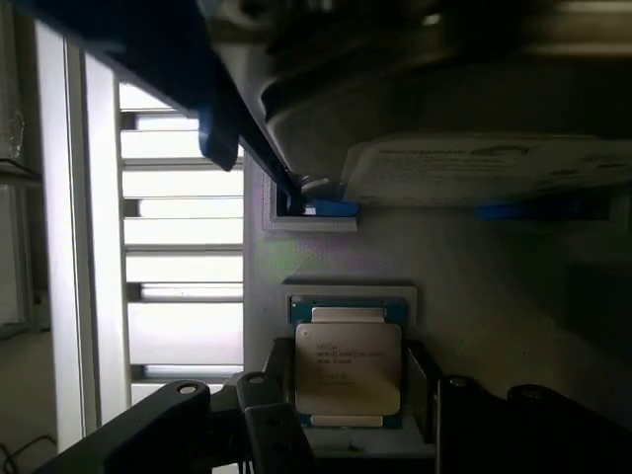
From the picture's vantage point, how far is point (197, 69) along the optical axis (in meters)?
0.036

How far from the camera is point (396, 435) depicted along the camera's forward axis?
0.176 m

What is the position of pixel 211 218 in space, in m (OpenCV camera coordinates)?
(-0.048, -0.011, 0.181)

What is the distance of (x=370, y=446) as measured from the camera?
6.96 inches

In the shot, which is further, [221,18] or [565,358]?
[565,358]

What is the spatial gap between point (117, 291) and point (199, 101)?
0.170 m

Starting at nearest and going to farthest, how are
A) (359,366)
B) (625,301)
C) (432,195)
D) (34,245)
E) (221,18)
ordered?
1. (221,18)
2. (432,195)
3. (359,366)
4. (625,301)
5. (34,245)

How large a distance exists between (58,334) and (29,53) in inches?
43.43

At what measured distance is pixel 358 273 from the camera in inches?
6.79

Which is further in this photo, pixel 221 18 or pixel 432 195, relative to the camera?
pixel 432 195

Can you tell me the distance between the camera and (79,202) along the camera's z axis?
0.598ft

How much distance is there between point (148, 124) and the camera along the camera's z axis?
0.181 meters

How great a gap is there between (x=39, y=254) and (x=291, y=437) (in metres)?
1.165

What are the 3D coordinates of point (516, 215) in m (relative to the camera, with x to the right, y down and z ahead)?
(0.081, -0.010, 0.155)

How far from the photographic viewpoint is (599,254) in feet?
0.552

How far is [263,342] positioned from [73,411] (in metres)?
0.101

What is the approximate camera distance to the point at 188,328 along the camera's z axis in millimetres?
184

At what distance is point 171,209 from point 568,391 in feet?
0.654

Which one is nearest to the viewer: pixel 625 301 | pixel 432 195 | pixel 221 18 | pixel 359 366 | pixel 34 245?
pixel 221 18

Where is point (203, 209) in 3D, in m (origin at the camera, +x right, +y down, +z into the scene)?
(-0.052, -0.015, 0.181)

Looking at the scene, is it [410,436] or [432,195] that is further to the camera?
[410,436]

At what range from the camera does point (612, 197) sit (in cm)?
13.1

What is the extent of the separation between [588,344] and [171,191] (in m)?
0.201
